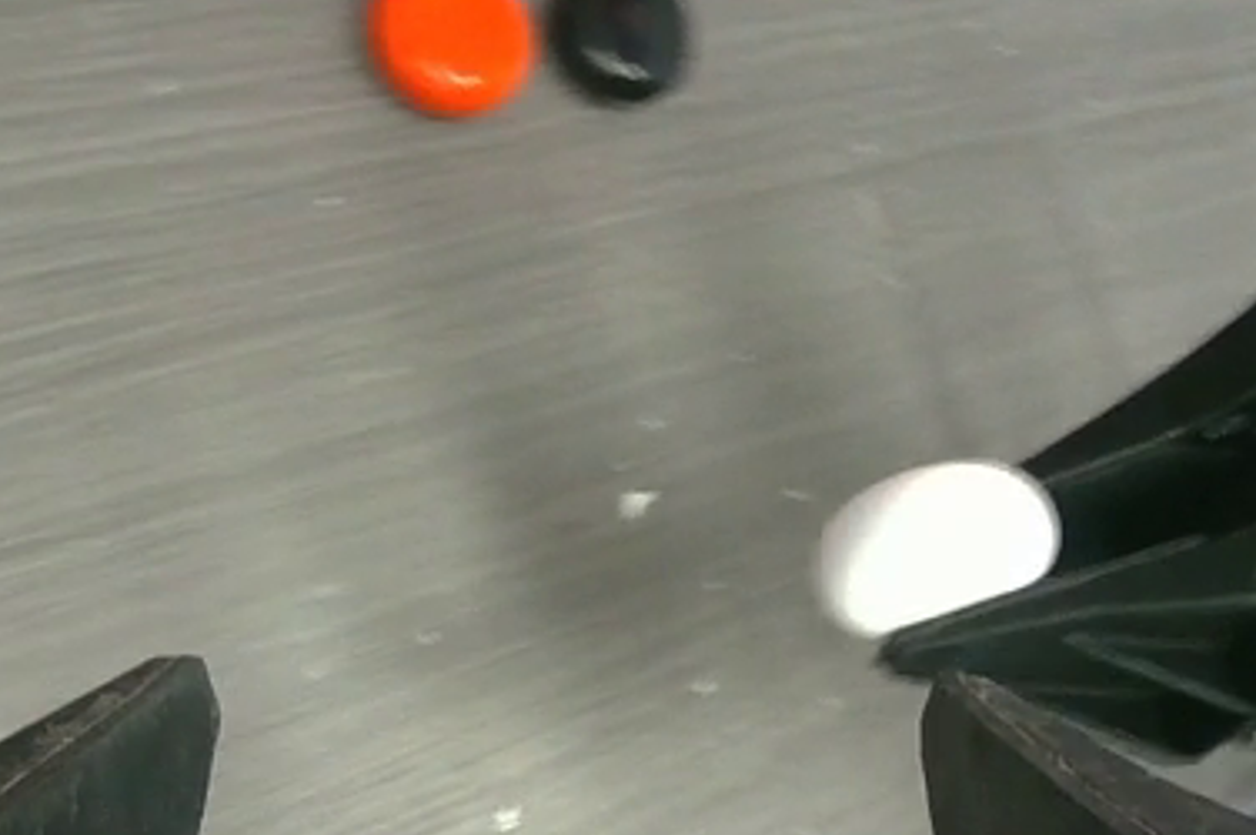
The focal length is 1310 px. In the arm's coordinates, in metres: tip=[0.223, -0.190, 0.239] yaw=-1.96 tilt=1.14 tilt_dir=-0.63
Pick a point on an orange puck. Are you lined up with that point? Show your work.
Orange puck: at (452, 28)
Going straight down, the gripper lands at: (178, 757)
Offset right in the picture ~ 0.061 m
Offset up in the picture ~ 0.216 m
Picture right, in the arm's axes = (cos(yaw), sin(yaw)) = (cos(-1.96), sin(-1.96)) = (-0.379, -0.925)
Picture up, in the arm's axes = (-sin(yaw), cos(yaw)) = (0.925, -0.379)
Move = offset right * picture right + offset up * picture up = 0.061 * (-0.379, -0.925) + 0.216 * (0.925, -0.379) = (0.177, -0.138) m
New position = tip + move = (0.223, -0.190) + (0.177, -0.138) = (0.400, -0.328) m
Distance to move = sqrt(0.177**2 + (-0.138)**2) = 0.224 m
Lined up (within 0.02 m)? 0.224 >= 0.02, so no
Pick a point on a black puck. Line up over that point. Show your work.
Black puck: at (616, 28)
Going straight down, the gripper lands at: (178, 757)
Offset right in the picture ~ 0.116 m
Offset up in the picture ~ 0.232 m
Picture right, in the arm's axes = (cos(yaw), sin(yaw)) = (cos(-1.96), sin(-1.96)) = (-0.379, -0.925)
Picture up, in the arm's axes = (-sin(yaw), cos(yaw)) = (0.925, -0.379)
Move = offset right * picture right + offset up * picture up = 0.116 * (-0.379, -0.925) + 0.232 * (0.925, -0.379) = (0.171, -0.195) m
New position = tip + move = (0.223, -0.190) + (0.171, -0.195) = (0.394, -0.385) m
Distance to move = sqrt(0.171**2 + (-0.195)**2) = 0.259 m
Lined up already (within 0.02 m)? 0.259 >= 0.02, so no
